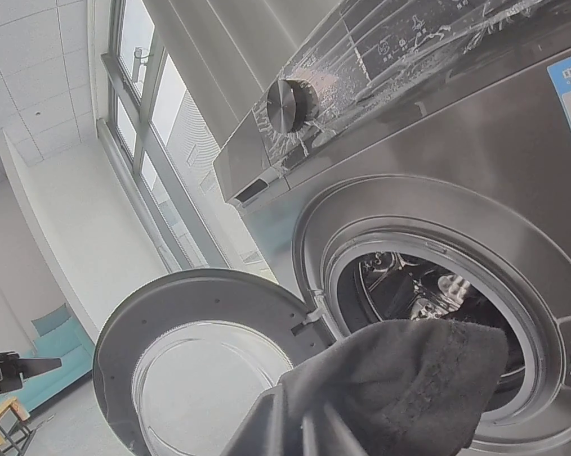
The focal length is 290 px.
Operator: Need depth of the spot at (167, 163) from the camera.
Robot: 267.2 centimetres
Operator: Check if the spot at (555, 131) is closer to camera than the spot at (276, 161). Answer yes or no.
Robot: Yes
Operator: Tell me which of the spot at (222, 276) and the spot at (106, 46) sits nearer to the lens.
Robot: The spot at (222, 276)
